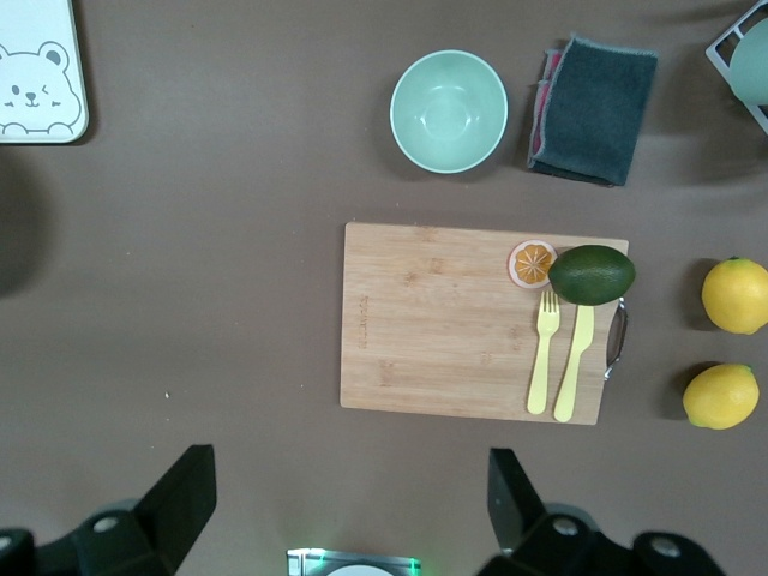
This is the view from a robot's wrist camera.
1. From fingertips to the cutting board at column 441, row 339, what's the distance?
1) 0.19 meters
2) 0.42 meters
2)
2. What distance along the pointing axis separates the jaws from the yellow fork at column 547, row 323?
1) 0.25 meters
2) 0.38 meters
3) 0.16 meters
2)
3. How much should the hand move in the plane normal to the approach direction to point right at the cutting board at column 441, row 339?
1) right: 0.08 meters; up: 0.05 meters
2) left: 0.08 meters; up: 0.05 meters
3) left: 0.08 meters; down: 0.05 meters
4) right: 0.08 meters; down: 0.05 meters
4)
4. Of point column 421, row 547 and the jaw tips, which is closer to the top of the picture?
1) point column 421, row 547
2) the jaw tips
2)
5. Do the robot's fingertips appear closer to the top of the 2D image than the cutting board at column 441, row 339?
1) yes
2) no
2)
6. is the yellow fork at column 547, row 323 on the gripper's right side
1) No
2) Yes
2)
